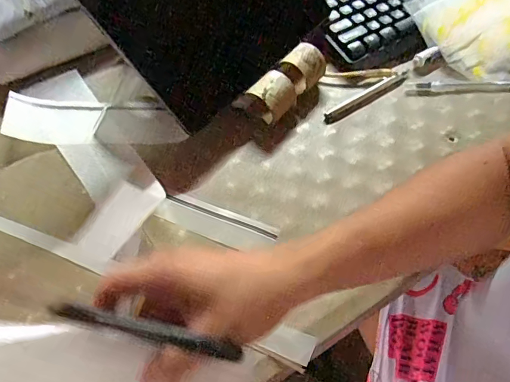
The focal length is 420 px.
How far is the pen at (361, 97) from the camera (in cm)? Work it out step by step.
Edge pixels: (323, 122), (409, 71)
Real size across the line of sight ≈ 11.7 cm
Apparent size = √((409 - 323)² + (122 - 71)²) = 100 px
Depth = focal length × real size / apparent size = 420 × 11.7 / 100 = 49.1 cm
